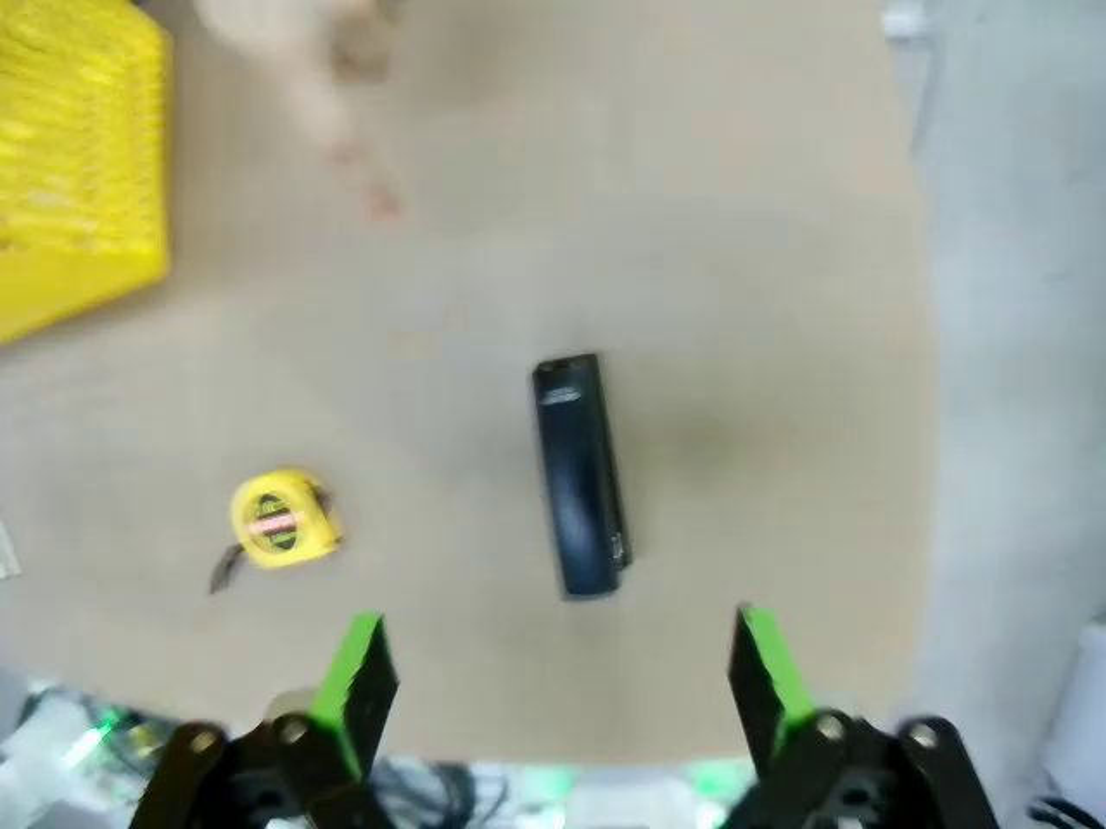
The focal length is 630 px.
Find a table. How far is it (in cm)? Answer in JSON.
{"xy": [761, 259], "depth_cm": 30.1}
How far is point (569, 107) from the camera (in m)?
0.30
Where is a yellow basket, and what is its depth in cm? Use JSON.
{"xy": [78, 156], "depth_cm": 24.3}
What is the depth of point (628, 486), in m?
0.34
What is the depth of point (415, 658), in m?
0.38
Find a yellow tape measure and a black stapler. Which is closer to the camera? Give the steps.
Yellow tape measure: at (279, 524), depth ≈ 35.3 cm
Black stapler: at (579, 475), depth ≈ 29.2 cm
Depths: 29.2 < 35.3
Closer: black stapler
